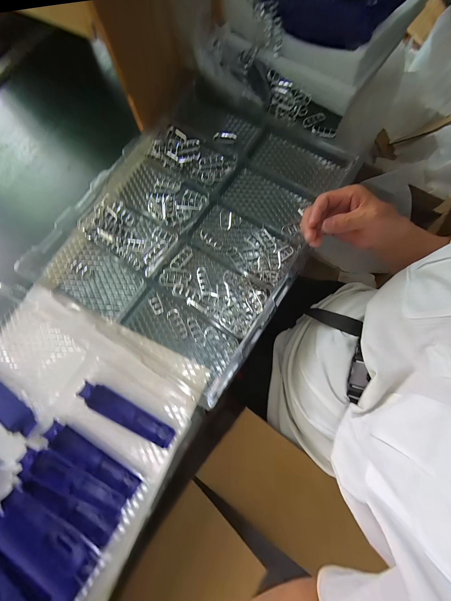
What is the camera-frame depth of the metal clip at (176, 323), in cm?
37.7
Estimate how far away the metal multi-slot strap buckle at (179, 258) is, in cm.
40.5
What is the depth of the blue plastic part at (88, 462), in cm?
32.5
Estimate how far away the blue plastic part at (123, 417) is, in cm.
34.0
